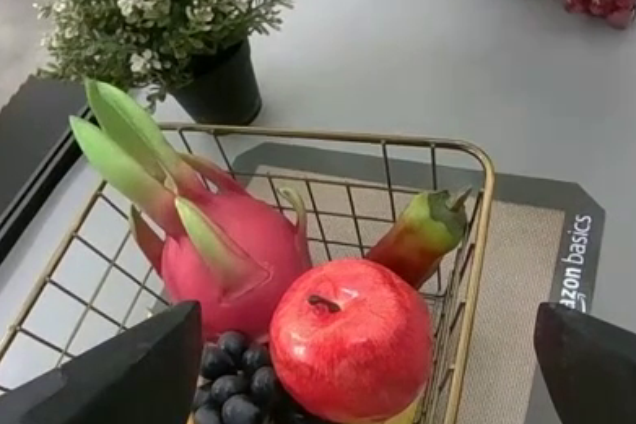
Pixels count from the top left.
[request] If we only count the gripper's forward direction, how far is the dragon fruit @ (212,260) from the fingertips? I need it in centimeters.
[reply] About 15.6 centimeters, forward only.
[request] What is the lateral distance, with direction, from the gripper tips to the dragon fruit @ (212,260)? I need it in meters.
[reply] From here, 0.068 meters to the left.
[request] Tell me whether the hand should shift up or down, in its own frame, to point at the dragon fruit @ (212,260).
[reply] The gripper should go down.
